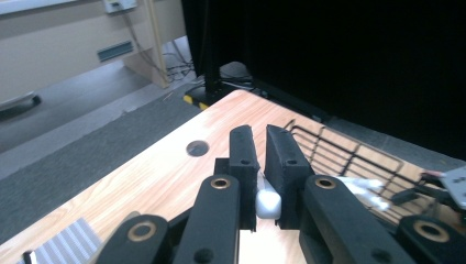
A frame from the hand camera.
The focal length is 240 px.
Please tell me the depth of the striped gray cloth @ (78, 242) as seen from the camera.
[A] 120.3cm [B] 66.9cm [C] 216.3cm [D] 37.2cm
D
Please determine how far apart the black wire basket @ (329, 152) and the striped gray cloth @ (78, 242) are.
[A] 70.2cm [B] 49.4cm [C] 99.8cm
B
